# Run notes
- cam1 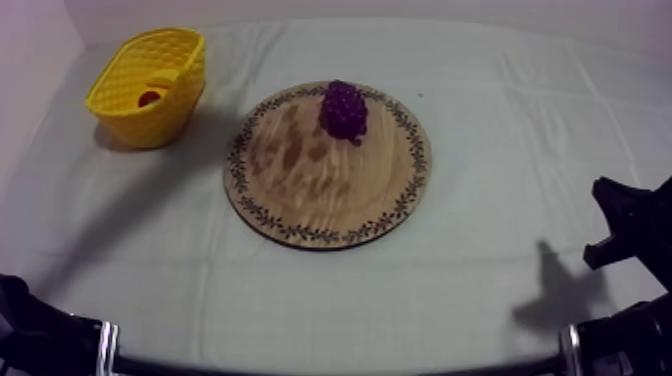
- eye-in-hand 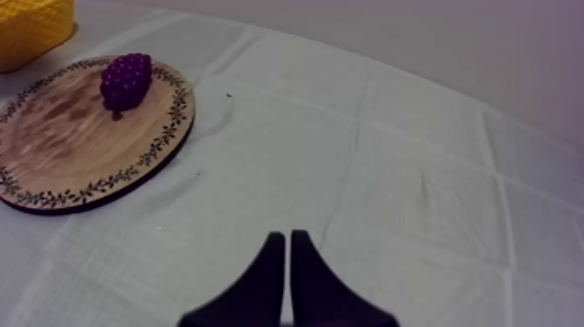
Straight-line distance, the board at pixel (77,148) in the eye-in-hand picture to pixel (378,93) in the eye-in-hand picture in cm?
42.5 centimeters
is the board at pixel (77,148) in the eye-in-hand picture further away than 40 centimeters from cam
no
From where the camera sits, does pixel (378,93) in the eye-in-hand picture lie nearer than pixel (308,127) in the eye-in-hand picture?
no
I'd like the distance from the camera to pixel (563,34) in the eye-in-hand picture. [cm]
47.3 centimeters
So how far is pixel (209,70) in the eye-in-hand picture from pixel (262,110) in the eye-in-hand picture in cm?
11.4 centimeters
